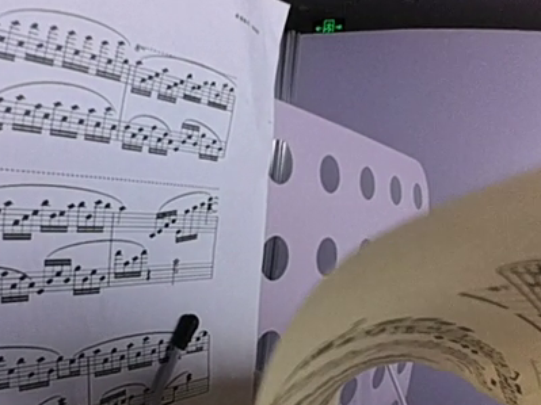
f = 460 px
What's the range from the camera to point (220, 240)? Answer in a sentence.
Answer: Point (220, 240) appears at a camera distance of 17.4 centimeters.
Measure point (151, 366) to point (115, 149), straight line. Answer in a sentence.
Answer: The vector from point (151, 366) to point (115, 149) has a length of 7.5 centimeters.
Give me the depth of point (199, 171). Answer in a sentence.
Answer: Seen from the camera, point (199, 171) lies at a depth of 16.3 centimeters.
